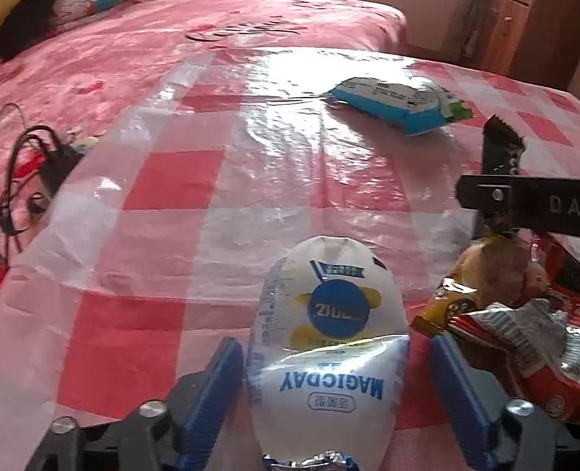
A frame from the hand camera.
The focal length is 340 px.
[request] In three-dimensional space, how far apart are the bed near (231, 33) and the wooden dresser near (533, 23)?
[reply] 1.175 m.
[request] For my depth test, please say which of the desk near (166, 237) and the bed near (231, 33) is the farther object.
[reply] The bed.
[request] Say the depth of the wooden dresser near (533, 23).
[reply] 0.888 m.
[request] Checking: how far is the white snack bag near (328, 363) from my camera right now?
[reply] 0.100 m.
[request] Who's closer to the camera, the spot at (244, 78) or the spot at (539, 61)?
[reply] The spot at (244, 78).
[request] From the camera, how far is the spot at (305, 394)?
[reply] 0.093 m.
